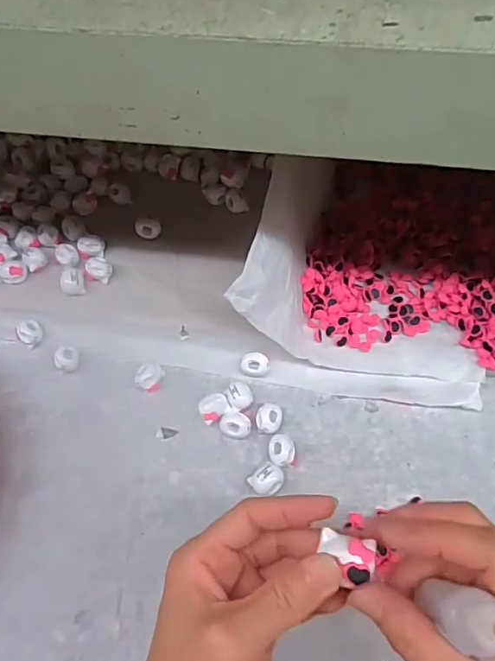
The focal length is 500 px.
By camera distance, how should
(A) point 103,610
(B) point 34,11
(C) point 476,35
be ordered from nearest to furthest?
(C) point 476,35, (B) point 34,11, (A) point 103,610

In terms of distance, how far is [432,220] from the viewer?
49.3 cm

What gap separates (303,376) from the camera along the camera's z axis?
446 millimetres

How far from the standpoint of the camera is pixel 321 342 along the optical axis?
44.3cm

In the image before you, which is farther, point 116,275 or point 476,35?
point 116,275

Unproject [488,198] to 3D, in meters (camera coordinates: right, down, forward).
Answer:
(0.232, -0.127, 0.478)

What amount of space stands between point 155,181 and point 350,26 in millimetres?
372

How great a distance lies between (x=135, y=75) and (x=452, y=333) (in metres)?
0.334

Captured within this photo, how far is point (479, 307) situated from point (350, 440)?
0.542 feet

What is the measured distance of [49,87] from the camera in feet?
0.826

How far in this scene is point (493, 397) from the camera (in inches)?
16.85

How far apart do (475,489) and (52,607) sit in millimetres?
331

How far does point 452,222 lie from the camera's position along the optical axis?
1.598 feet

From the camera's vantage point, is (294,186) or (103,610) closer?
(103,610)

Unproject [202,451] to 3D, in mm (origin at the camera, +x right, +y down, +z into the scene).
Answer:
(-38, 101, 418)

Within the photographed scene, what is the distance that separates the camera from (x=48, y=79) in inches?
9.74

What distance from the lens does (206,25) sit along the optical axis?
219mm

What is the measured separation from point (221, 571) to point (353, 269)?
1.018 ft

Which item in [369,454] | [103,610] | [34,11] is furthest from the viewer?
[369,454]

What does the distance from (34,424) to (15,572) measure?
116 millimetres

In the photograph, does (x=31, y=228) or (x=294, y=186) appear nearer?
(x=294, y=186)

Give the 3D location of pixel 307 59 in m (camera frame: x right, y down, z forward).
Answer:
(0.026, -0.118, 0.216)

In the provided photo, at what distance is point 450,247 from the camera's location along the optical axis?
1.546 ft
